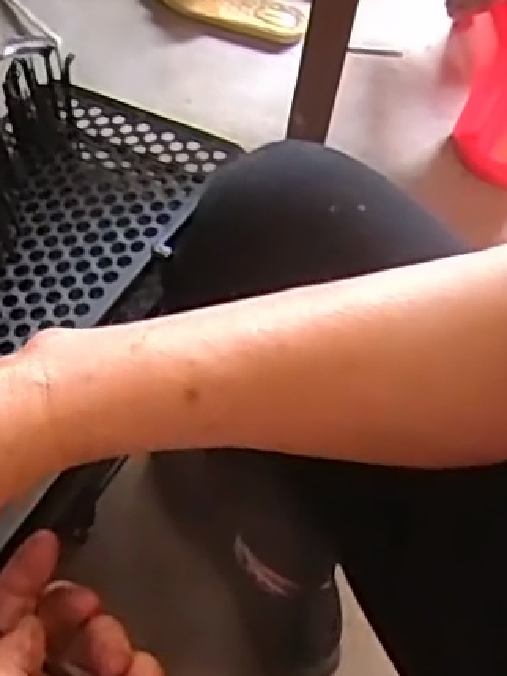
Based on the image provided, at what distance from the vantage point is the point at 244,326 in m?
0.331

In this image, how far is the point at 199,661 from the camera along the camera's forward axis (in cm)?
76.6

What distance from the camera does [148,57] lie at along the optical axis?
1.221 m

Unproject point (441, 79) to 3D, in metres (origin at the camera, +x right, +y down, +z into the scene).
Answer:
(0.264, -0.364, 1.246)

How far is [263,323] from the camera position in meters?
0.332

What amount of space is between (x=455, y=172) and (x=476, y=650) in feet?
2.733

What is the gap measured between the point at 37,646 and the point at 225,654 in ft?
1.576

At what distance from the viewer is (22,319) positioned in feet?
1.415

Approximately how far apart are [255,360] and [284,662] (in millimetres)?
503

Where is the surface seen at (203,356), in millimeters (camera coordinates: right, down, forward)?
(-18, 6, 319)

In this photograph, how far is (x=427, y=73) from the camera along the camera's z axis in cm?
124.7

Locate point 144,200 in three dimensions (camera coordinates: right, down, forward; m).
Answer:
(-0.060, -0.075, 0.484)

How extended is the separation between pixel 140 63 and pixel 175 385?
993mm

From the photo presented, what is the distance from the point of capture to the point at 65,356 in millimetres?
317

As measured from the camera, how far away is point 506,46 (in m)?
1.089

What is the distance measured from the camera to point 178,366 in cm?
31.5
